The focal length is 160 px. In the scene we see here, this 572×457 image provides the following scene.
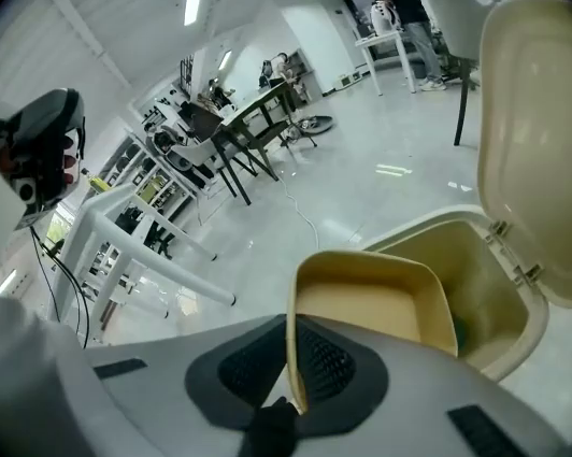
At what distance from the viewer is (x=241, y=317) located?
29.10 inches

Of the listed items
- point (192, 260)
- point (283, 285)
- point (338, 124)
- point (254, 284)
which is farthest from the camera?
point (338, 124)

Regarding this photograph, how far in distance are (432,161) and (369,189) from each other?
40.9 centimetres

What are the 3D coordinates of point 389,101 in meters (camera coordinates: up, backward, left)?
(1.514, -1.419, -1.207)

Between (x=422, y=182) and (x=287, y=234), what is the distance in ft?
2.521

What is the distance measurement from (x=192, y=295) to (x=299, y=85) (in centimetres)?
449.8

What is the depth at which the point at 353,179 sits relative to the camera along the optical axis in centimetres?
92.0

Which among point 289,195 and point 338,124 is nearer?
point 289,195

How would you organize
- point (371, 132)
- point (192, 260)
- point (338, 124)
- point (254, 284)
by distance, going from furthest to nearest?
point (338, 124) > point (192, 260) > point (371, 132) > point (254, 284)

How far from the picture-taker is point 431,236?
0.578ft

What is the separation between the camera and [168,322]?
41.57 inches

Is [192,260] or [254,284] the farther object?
[192,260]

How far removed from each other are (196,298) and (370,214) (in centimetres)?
124.4

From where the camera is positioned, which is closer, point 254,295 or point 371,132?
point 254,295

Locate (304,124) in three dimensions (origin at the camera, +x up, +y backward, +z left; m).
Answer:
(1.238, -1.721, -0.215)

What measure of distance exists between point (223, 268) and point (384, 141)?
1.484 metres

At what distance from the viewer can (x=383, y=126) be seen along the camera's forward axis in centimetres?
113.4

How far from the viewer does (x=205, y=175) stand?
2.940 m

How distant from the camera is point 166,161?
2.563m

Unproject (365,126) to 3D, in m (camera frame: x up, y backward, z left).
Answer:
(0.973, -1.289, -0.738)

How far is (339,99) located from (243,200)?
2.687 metres

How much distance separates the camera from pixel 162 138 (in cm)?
208.1

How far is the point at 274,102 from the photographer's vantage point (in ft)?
14.422
